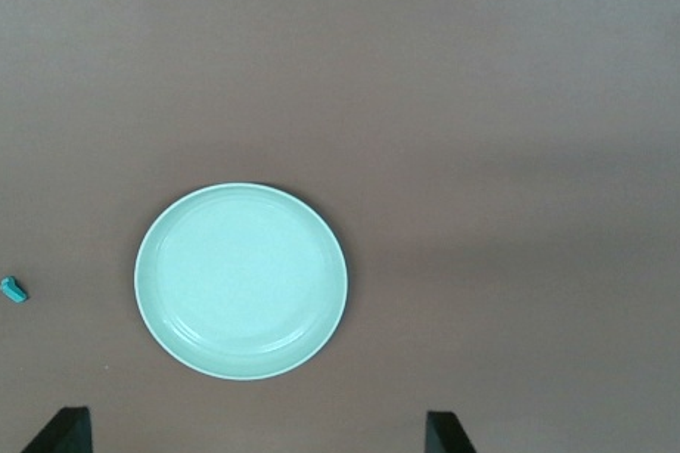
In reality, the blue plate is 0.199m wide.
